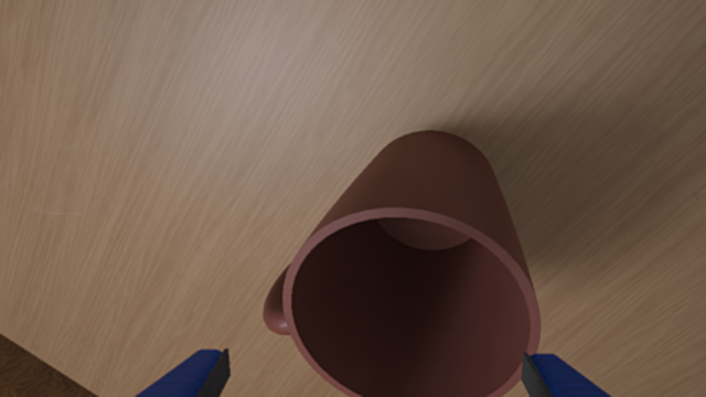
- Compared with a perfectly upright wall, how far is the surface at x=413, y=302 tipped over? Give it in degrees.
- 5°
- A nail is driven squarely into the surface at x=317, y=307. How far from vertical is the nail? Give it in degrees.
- 87°
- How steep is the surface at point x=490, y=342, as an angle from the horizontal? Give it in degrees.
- 87°
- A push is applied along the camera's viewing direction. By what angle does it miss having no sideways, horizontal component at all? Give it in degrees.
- 28°
